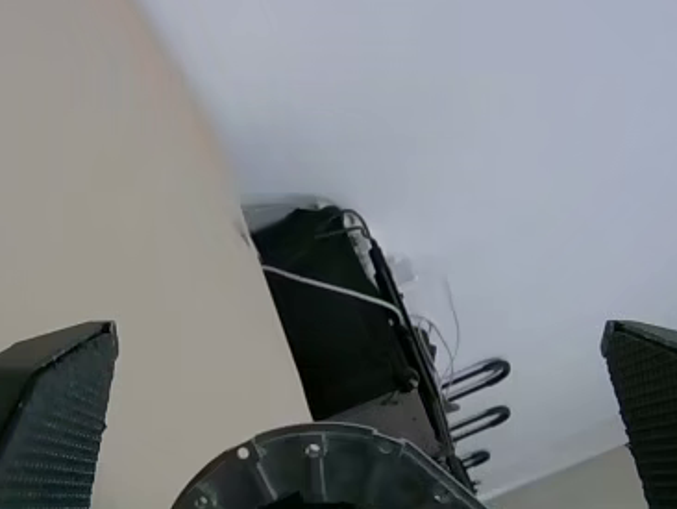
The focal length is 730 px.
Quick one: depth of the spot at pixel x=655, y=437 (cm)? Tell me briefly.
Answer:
The distance from the camera to the spot at pixel x=655, y=437 is 9.2 centimeters.
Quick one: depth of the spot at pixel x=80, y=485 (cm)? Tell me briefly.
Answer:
The distance from the camera to the spot at pixel x=80, y=485 is 8.6 centimeters.
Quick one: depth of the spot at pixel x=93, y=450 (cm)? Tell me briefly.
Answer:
The distance from the camera to the spot at pixel x=93, y=450 is 9.3 centimeters.
